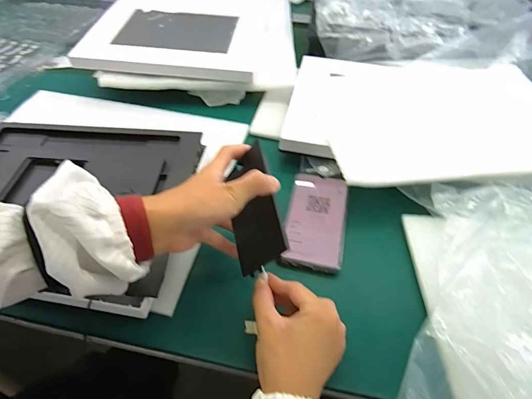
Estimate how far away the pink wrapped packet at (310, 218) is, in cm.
43.2
